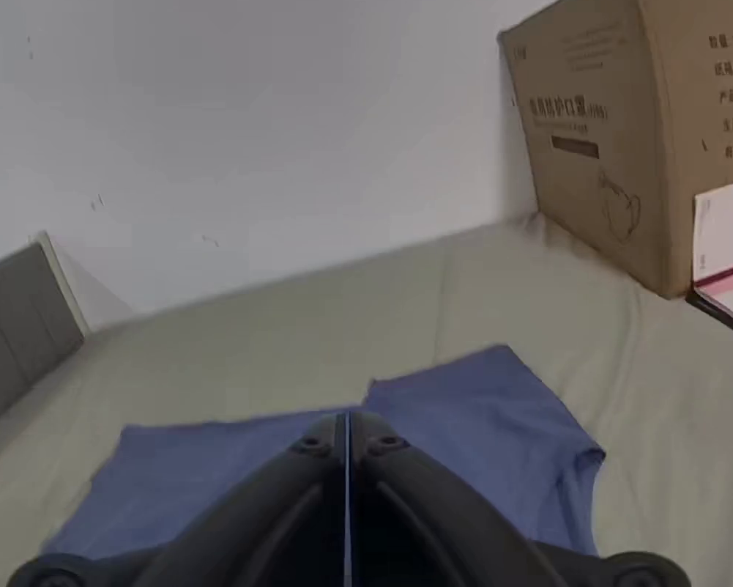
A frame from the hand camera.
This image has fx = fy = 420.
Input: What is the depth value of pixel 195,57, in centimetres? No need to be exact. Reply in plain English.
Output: Maybe 93 centimetres.
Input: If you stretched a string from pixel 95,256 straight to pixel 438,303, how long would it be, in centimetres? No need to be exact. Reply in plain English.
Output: Straight line: 108 centimetres.
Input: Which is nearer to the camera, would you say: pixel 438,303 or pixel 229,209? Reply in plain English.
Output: Should be pixel 438,303.
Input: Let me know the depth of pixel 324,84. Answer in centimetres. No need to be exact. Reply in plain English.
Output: That's 97 centimetres.
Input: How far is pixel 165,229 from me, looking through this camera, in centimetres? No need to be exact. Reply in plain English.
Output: 112 centimetres, roughly.
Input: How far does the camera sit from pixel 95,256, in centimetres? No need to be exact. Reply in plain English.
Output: Depth: 115 centimetres.
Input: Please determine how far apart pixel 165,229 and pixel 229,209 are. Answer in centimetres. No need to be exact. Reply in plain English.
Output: The distance is about 21 centimetres.
